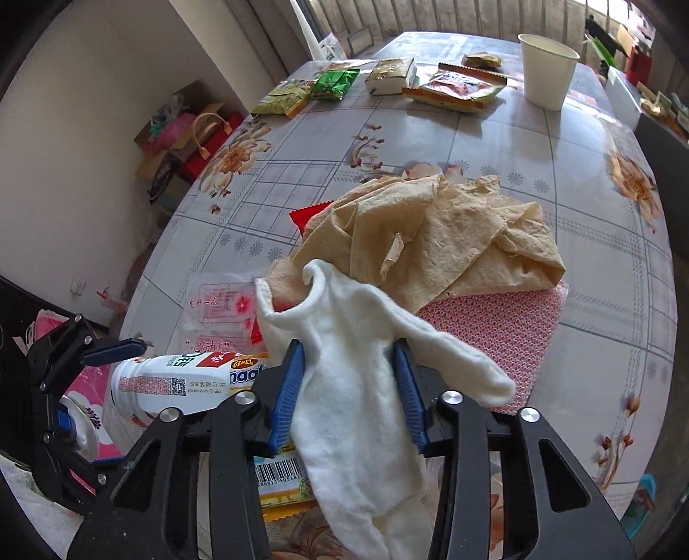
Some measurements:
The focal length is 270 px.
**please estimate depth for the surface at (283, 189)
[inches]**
10.1 inches

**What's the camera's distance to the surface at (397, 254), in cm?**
13.6 centimetres

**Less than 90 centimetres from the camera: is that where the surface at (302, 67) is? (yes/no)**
yes

